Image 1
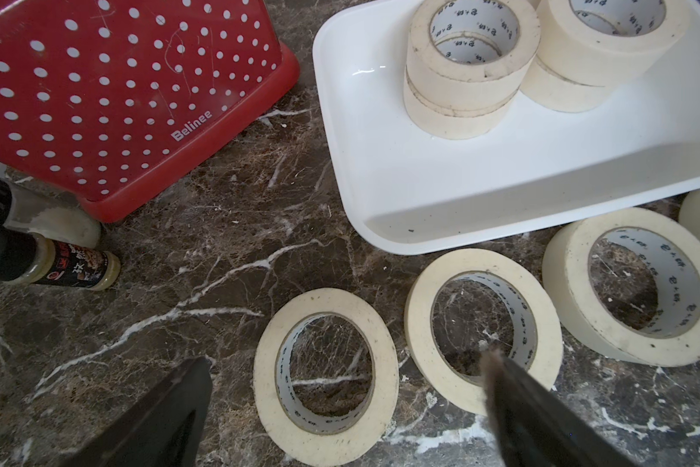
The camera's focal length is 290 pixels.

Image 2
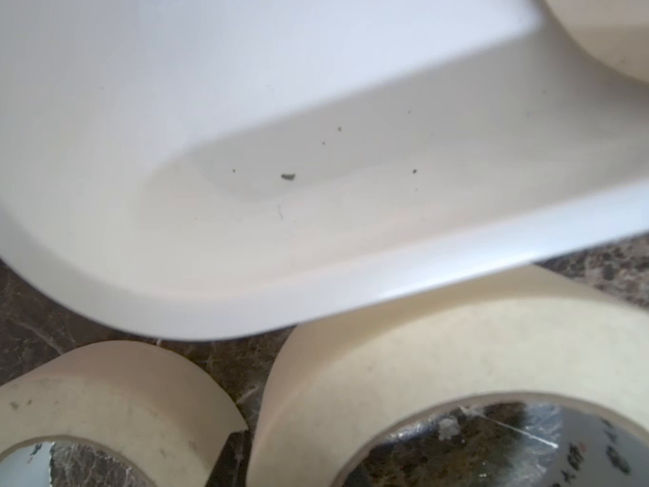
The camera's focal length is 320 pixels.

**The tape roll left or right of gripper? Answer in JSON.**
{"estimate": "left"}

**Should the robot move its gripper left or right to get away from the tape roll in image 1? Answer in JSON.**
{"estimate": "left"}

